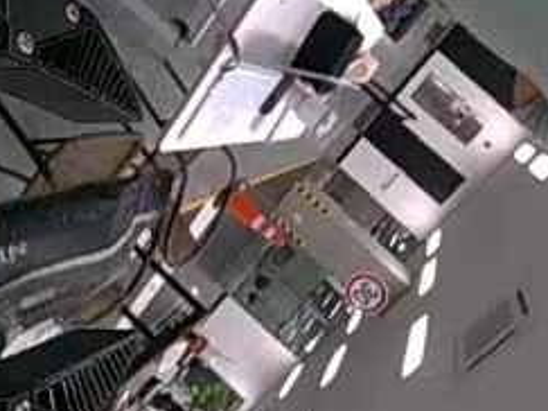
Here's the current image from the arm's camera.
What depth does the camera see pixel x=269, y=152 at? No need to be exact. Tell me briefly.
Roughly 5.7 metres.

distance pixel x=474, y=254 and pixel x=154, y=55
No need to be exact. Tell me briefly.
Around 5.1 metres.

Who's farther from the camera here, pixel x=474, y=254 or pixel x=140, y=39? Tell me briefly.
Pixel x=474, y=254 lies farther out.

